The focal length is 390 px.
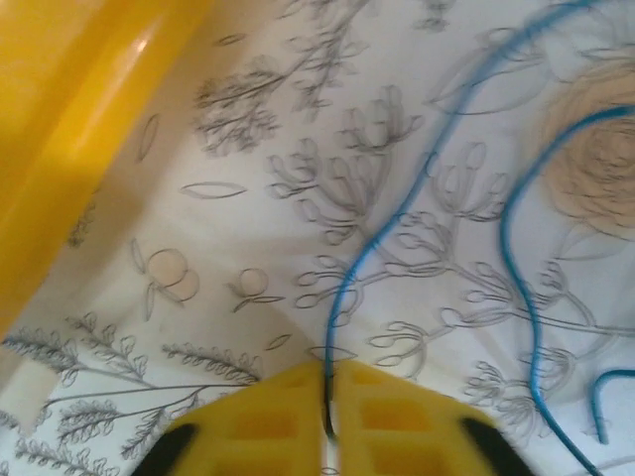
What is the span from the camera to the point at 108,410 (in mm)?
96

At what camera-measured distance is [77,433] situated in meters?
0.097

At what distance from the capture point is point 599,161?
0.086m

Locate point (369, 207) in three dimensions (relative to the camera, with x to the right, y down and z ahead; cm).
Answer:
(1.1, -0.7, 8.8)

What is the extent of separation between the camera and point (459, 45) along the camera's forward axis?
0.271 ft

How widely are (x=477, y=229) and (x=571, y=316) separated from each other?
0.032 m

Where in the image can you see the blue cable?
[382,233]

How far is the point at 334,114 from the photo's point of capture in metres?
0.085

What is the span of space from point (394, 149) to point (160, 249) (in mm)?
58

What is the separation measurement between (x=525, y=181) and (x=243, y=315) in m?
0.072

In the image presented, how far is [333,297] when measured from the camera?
9.1 cm

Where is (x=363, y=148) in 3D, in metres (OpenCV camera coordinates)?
(0.009, -0.020, 0.086)

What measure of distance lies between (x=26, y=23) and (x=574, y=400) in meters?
0.152

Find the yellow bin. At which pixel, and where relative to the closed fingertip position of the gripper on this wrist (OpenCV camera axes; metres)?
(60, 130), offset (-0.058, -0.058, -0.011)

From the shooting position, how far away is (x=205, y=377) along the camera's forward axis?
0.310 feet

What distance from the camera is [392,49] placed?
8.3cm
